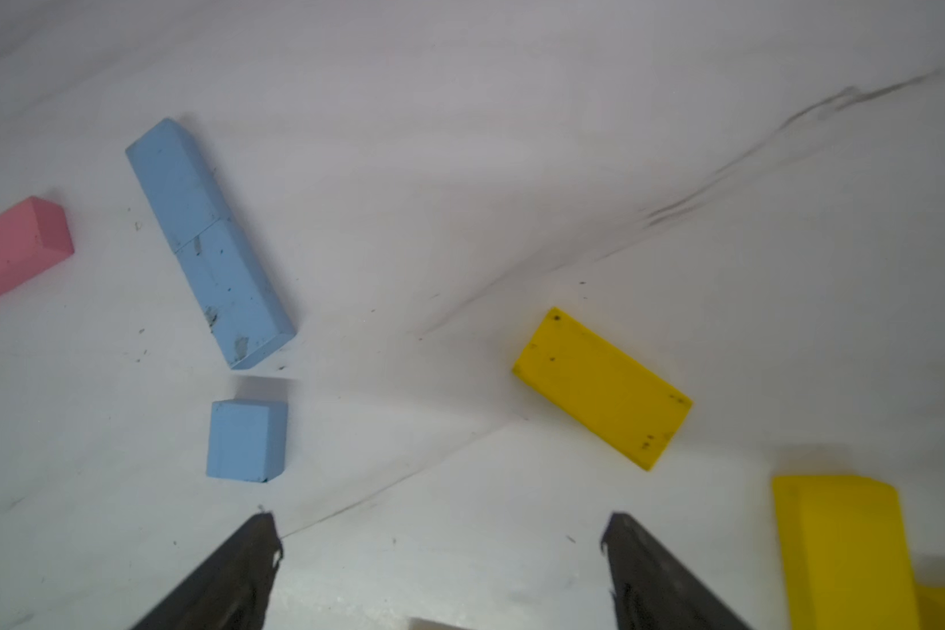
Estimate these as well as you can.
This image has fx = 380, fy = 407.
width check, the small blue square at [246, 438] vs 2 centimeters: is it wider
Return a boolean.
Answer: True
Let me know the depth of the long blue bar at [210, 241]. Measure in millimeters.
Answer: 178
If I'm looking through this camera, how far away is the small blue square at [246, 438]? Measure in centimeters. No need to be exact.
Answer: 17
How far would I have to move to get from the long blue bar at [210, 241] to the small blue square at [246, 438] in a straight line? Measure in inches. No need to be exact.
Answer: 3
